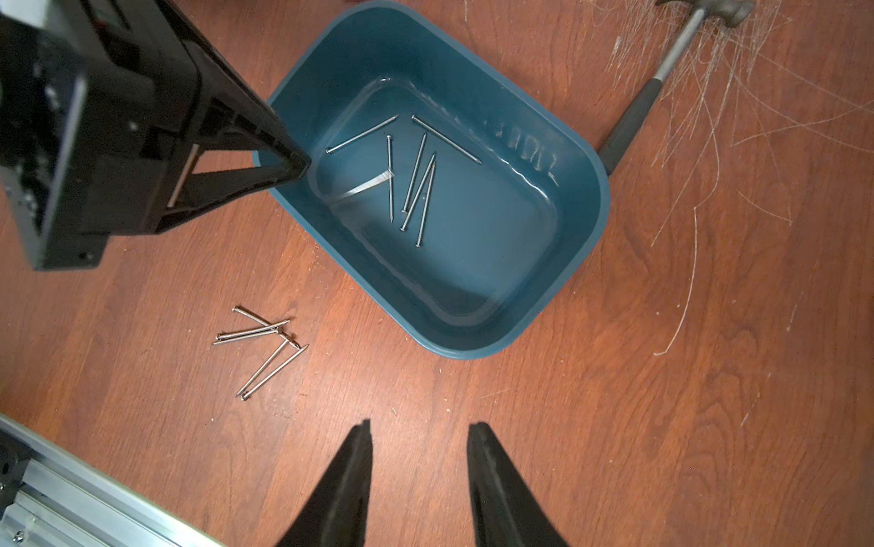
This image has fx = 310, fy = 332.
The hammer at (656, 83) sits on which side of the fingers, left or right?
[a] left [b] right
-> b
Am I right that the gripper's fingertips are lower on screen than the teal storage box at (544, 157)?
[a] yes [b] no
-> a
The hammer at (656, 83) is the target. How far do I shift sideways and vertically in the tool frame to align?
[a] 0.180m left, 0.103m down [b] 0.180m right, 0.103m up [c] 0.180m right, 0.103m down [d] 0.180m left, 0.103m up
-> b
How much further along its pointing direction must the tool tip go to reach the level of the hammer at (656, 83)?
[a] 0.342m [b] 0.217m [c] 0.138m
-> b
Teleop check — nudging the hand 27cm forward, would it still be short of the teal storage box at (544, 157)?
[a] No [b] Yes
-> a
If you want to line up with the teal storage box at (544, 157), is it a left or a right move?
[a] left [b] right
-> b
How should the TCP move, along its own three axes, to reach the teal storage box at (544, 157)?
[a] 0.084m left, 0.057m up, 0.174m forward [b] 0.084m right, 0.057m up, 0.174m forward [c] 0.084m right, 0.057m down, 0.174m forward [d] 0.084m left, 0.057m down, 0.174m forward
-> b
